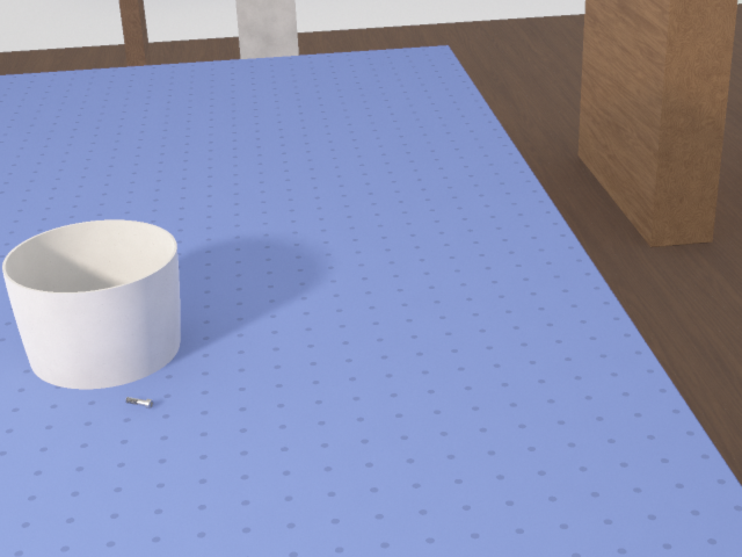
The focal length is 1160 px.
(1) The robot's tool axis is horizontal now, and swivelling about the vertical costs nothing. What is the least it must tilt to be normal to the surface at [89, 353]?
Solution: 5 deg
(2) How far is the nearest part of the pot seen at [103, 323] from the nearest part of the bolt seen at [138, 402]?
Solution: 29 mm
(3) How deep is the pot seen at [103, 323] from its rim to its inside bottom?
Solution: 89 mm
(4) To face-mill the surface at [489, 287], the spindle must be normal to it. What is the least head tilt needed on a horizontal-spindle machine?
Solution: 90 deg
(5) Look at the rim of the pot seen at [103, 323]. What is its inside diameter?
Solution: 139 mm
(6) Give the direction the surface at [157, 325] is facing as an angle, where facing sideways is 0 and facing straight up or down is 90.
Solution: 5 deg
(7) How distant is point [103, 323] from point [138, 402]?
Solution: 68 mm
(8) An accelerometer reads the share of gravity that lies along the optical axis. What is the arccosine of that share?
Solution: 63 deg
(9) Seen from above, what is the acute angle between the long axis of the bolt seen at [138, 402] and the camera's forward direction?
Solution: 69 deg
